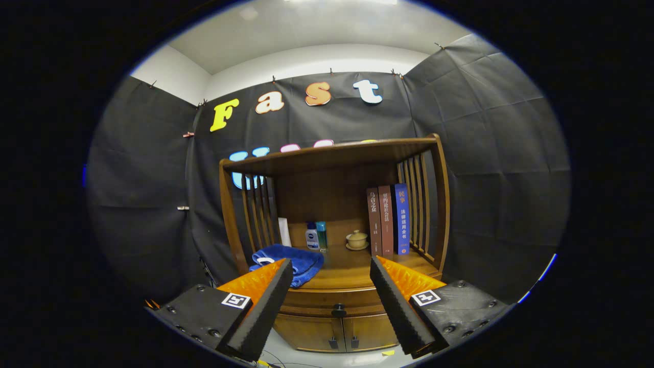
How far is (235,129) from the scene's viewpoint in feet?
3.39

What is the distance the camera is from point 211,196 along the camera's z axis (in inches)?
39.91

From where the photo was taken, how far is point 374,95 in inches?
40.23

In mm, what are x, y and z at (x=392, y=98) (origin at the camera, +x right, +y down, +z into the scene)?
(466, -801, 1014)

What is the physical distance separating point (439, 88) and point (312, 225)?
1.27 meters

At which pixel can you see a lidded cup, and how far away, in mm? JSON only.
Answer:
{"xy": [356, 239], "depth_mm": 582}

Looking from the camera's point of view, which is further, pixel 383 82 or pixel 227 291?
pixel 383 82

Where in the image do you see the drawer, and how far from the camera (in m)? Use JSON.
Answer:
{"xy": [334, 298], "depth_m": 0.330}

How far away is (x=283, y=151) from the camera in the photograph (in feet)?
3.33

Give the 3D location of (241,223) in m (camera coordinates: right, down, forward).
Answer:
(-0.603, 0.248, 0.997)

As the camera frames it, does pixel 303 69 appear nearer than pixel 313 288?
No

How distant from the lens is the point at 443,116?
787 mm

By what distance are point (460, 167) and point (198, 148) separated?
1.86m

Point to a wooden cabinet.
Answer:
(337, 327)

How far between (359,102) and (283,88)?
620 millimetres

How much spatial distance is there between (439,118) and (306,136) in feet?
2.94

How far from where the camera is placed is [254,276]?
10.0cm

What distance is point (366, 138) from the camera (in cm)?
100.2

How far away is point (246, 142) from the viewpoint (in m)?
1.03

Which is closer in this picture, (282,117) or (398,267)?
(398,267)

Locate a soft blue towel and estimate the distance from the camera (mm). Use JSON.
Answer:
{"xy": [296, 261], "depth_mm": 424}
